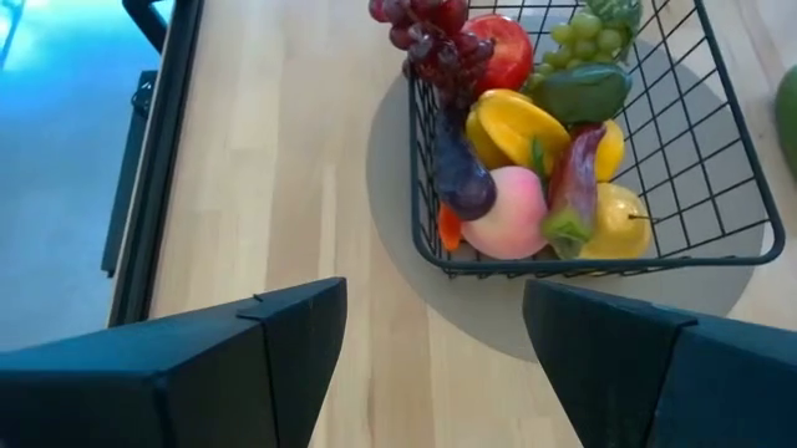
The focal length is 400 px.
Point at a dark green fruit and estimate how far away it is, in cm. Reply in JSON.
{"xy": [579, 92], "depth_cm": 31.8}
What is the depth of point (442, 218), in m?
0.320
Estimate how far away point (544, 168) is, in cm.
33.6
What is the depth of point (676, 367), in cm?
6.3
